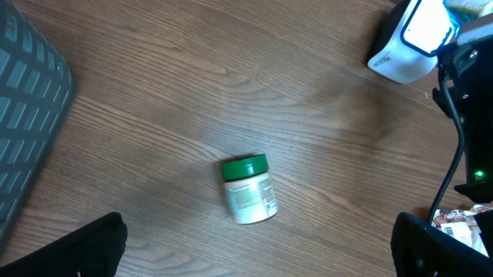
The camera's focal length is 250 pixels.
Planning a pinch grasp on the green lid: how wide is it?
Answer:
~0.9 inches
Looking at this photo, what's the depth of the white barcode scanner?
Answer:
~15.0 inches
how long the green lid in real life
Answer:
~2.5 inches
